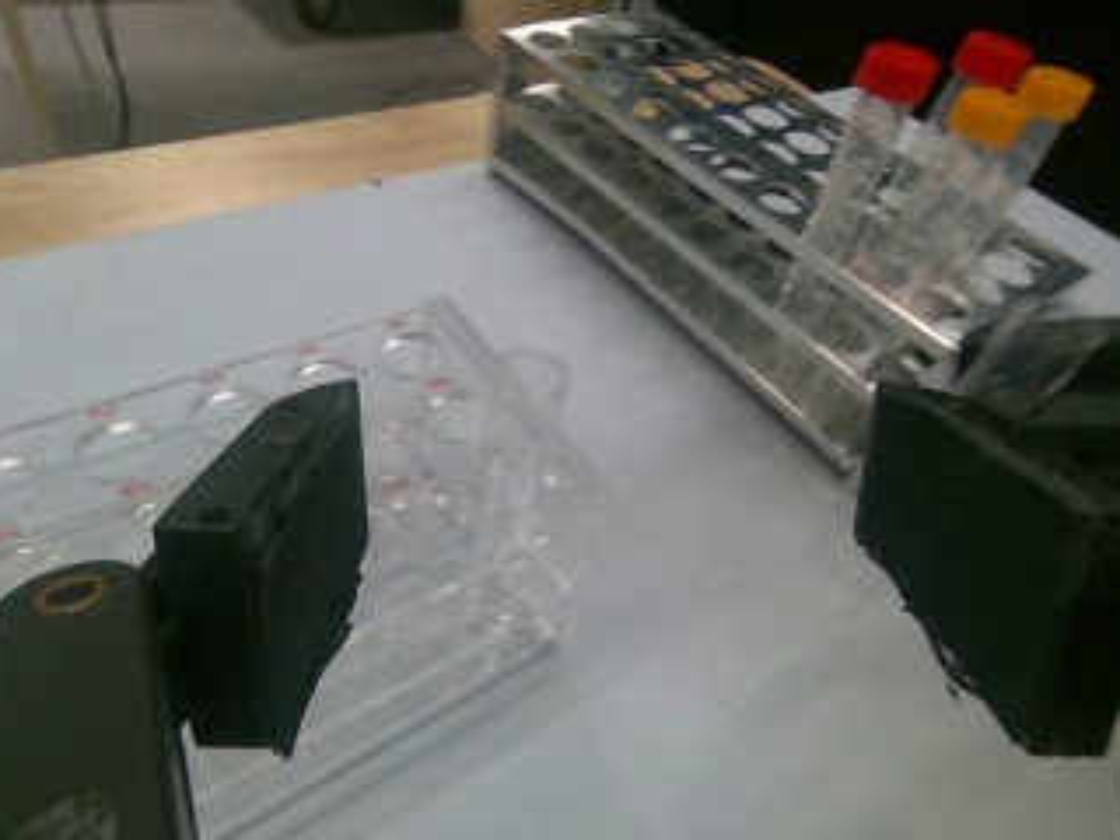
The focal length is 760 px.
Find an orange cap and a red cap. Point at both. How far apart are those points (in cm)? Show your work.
Orange cap: pixel (992, 113), depth ~ 23.1 cm
Red cap: pixel (894, 75), depth ~ 22.5 cm
Difference in the image plane ~ 3.4 cm
Depth difference = 23.1 - 22.5 = 0.6 cm
Total distance = sqrt(difference in the image plane**2 + depth difference**2) = sqrt(3.4**2 + 0.6**2) = 3.5 cm
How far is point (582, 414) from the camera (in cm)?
29.2
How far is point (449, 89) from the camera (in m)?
2.007
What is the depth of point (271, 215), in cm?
34.4
